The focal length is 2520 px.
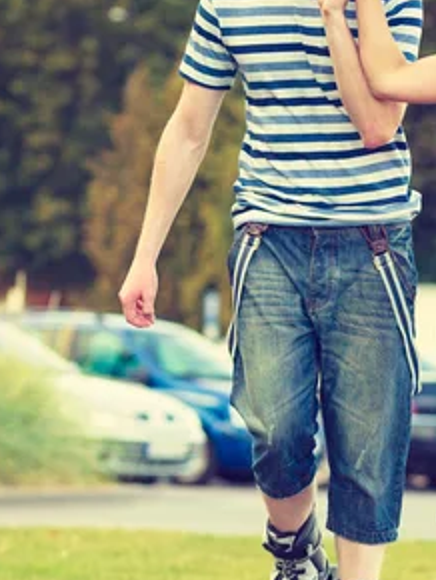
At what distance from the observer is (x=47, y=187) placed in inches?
2325

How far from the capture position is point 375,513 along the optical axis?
631cm

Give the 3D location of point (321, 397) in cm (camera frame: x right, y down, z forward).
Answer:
(26, 27, 641)

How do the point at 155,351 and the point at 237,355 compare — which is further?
the point at 155,351

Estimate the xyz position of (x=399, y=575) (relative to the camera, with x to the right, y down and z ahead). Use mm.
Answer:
(843, 1328, 11709)

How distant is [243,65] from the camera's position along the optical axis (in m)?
6.35

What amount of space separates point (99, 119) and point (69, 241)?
292 centimetres

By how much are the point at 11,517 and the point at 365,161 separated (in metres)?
10.1

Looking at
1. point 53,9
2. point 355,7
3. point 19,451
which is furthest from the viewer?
point 53,9

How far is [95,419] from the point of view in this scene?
20.8 metres

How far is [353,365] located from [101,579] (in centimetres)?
503

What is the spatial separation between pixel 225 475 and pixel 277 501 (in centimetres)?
1590

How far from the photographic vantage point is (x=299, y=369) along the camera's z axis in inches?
248

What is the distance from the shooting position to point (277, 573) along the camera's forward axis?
6.47 metres

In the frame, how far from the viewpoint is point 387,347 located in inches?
249

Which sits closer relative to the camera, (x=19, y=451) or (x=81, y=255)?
(x=19, y=451)

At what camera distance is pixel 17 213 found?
59694 millimetres

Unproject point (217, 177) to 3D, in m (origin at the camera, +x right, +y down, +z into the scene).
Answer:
(-0.02, -2.16, 48.11)

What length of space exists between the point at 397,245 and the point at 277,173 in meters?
0.35

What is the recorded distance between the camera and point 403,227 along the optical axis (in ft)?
20.8

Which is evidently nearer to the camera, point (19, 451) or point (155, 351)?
point (19, 451)

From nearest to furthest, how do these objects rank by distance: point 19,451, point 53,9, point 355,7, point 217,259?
point 355,7 < point 19,451 < point 217,259 < point 53,9

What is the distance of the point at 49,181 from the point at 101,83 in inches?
104
